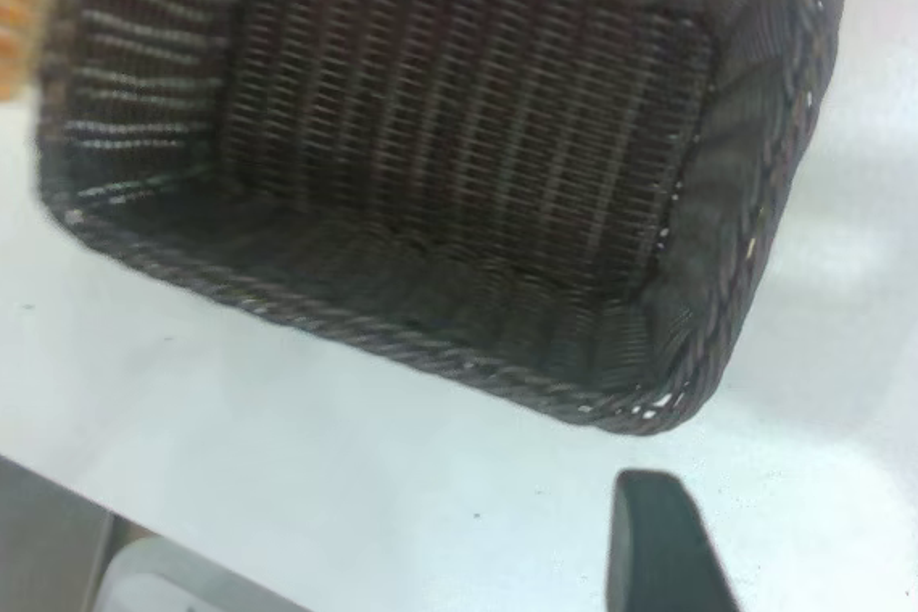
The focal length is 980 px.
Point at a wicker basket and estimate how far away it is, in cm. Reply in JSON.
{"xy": [438, 163], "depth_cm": 45.5}
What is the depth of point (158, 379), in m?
0.534
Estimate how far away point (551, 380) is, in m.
0.361
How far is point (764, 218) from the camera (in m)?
0.323
